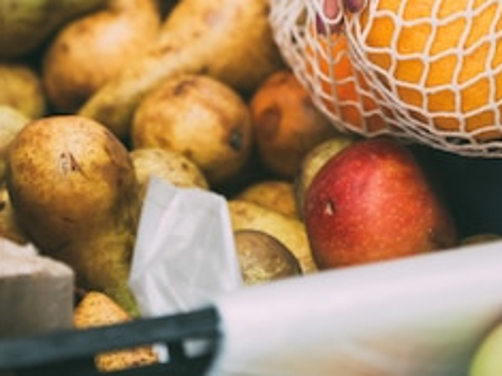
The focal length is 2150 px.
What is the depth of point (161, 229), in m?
0.980
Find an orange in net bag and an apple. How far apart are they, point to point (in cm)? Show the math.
Orange in net bag: pixel (464, 16), depth ≈ 97.6 cm
Apple: pixel (374, 206), depth ≈ 101.2 cm
Difference in the image plane ≈ 9.9 cm
Depth difference = 101.2 - 97.6 = 3.6 cm
Distance = √(difference in the image plane² + depth difference²) = √(9.9² + 3.6²) = 10.5 cm
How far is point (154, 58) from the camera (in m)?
1.169
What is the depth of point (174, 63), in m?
1.162
